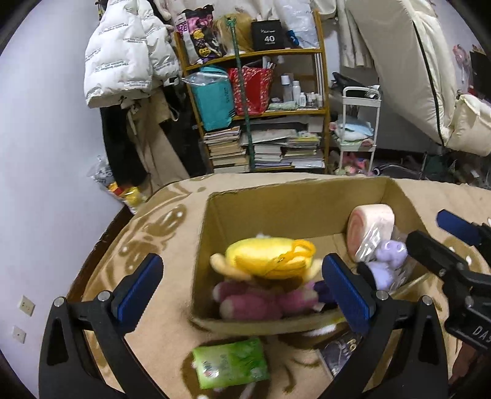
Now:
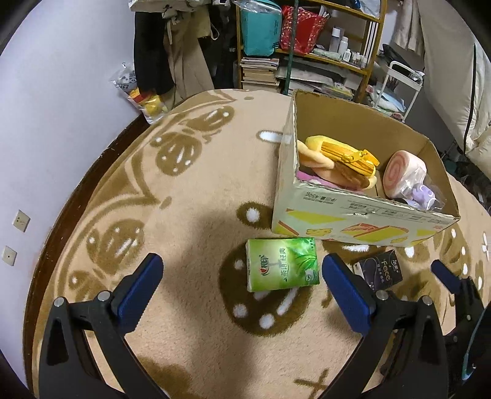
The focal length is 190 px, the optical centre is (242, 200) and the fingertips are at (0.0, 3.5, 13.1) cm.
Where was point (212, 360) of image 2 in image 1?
out of view
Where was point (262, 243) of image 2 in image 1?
[205, 351]
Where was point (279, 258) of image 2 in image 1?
[221, 362]
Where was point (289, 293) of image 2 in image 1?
[246, 386]
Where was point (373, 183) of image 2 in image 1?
[314, 271]
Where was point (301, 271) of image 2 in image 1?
[246, 371]
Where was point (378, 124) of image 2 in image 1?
[319, 192]
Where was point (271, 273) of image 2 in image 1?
[216, 375]
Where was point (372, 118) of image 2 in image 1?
[309, 189]
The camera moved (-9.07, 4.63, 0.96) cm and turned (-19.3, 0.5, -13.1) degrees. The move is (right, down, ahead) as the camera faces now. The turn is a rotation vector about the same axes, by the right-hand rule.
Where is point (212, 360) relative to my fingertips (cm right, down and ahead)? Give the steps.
In image 1: out of view, so can't triangulate
Depth ~ 14.8 cm
Right of the camera ~ -3.3 cm
Down from the camera ~ 17.4 cm
From the fingertips = (right, down, depth) - fingertips = (-3.3, 17.4, 14.8) - (0.0, 3.5, 13.1) = (-3.3, 13.9, 1.7) cm
If I closed now, would that point be between the fingertips? no
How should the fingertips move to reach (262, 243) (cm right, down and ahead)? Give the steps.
In image 1: (205, 351)
Lens distortion: too large to triangulate
Depth ~ 18.4 cm
Right of the camera = (x - centre x) * depth / focal length = (262 - 242) * 18.4 / 190 = 1.9 cm
Down from the camera = (y - centre y) * depth / focal length = (243 - 200) * 18.4 / 190 = 4.2 cm
From the fingertips = (right, down, depth) - fingertips = (1.9, 4.2, 18.4) - (0.0, 3.5, 13.1) = (1.9, 0.7, 5.3) cm
If I closed now, would that point be between the fingertips? no
